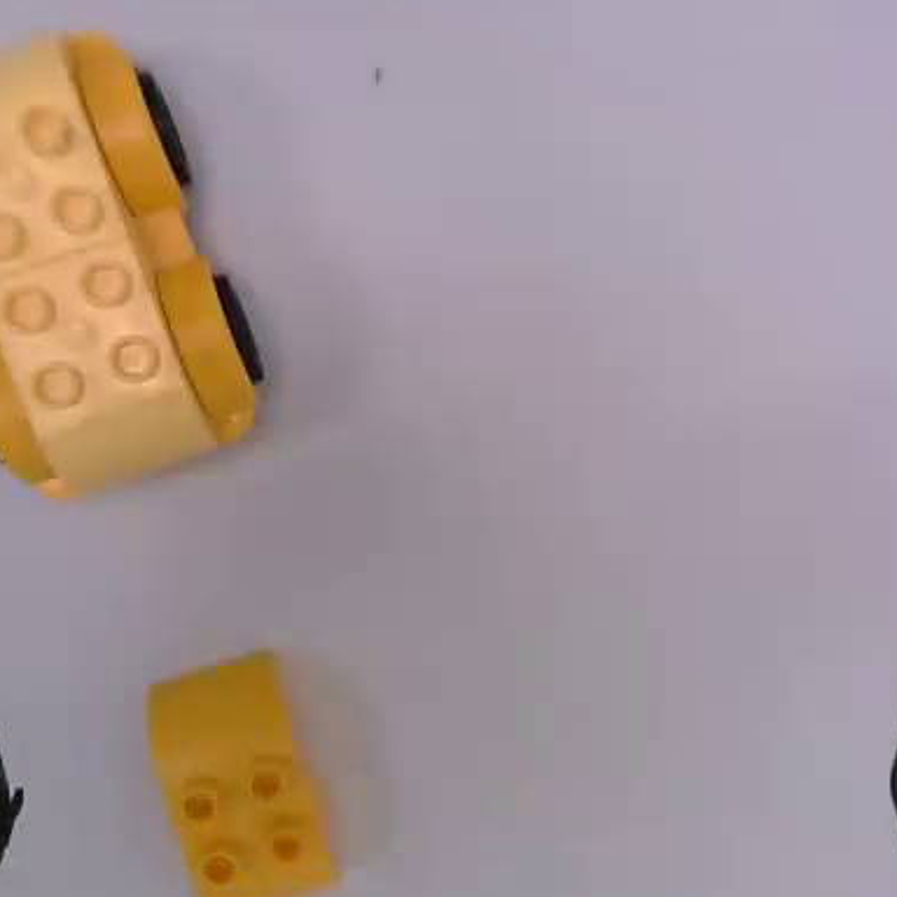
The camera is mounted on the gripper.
How far apart are the fingertips and the yellow block at (x=237, y=779)? -> 13.2 cm
